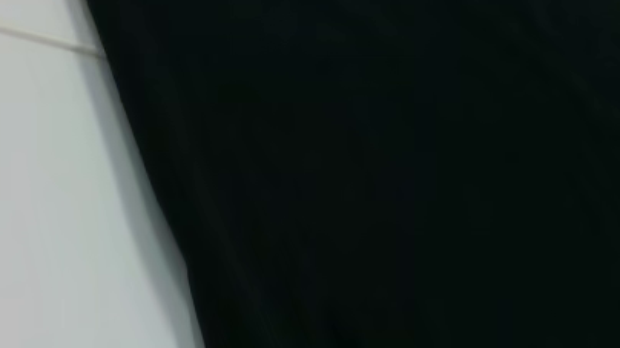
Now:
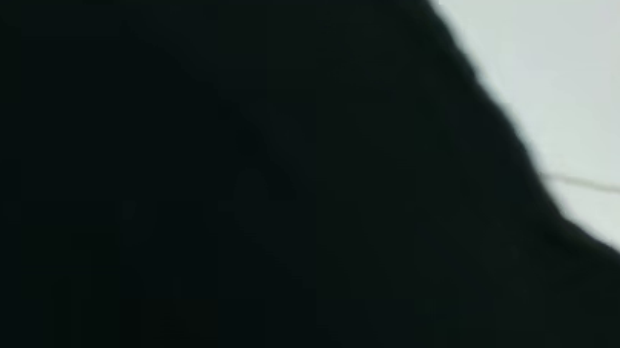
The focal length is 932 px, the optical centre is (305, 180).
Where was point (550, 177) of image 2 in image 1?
out of view
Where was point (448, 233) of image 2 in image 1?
out of view
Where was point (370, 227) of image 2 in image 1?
out of view
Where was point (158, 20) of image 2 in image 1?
out of view
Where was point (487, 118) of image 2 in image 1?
out of view
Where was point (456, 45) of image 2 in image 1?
out of view
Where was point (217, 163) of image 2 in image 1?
out of view
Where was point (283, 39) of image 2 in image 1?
out of view
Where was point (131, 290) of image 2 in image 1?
out of view
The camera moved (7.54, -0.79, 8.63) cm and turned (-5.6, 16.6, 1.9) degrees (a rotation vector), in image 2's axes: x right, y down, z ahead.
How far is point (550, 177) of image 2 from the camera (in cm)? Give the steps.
Same point in image 1: out of view, so can't triangulate
Depth ≈ 51.0 cm
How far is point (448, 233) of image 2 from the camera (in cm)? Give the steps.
Same point in image 1: out of view, so can't triangulate
Depth ≈ 40.0 cm
